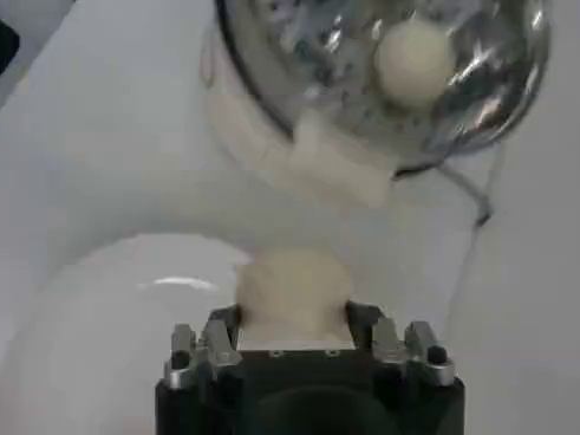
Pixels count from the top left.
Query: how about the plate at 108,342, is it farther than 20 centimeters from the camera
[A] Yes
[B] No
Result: [A]
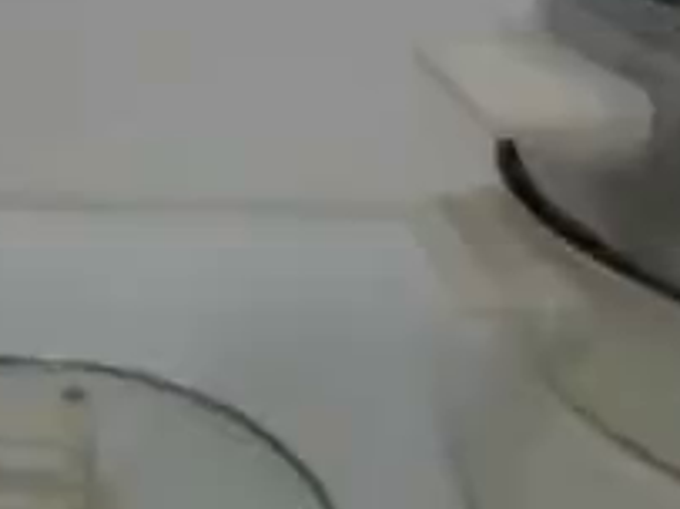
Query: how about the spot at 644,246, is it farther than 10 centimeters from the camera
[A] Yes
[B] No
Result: [A]
